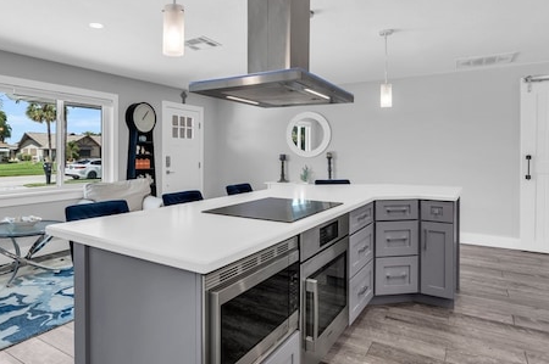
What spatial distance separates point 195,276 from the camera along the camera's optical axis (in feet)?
4.06

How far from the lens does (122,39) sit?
3.25 metres

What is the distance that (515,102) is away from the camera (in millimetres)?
4936

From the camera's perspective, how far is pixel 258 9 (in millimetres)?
2140

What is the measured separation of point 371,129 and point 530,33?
238 cm

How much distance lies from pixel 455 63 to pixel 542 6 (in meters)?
1.78

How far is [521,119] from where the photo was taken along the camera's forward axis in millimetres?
4915

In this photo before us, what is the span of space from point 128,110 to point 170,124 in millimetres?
848

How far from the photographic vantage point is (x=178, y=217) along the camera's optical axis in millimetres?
1967

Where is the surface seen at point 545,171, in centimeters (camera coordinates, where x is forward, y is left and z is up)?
(489, -321, 16)

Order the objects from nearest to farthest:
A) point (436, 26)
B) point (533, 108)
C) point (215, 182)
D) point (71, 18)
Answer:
point (71, 18) → point (436, 26) → point (533, 108) → point (215, 182)

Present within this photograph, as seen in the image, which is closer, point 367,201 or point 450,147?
point 367,201

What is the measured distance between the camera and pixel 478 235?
5.27 m

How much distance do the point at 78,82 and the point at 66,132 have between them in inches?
25.5

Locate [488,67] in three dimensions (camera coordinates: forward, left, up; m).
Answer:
(4.92, -2.65, 1.46)

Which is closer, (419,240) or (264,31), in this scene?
(264,31)

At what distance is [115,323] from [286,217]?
94 cm

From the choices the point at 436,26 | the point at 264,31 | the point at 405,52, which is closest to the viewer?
the point at 264,31

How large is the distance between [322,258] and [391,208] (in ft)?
3.81

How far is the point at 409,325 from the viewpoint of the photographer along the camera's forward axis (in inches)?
112

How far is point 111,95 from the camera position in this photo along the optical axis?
4.66m

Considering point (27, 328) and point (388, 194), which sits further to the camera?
point (388, 194)

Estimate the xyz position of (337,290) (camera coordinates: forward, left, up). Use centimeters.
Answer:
(239, -37, -66)
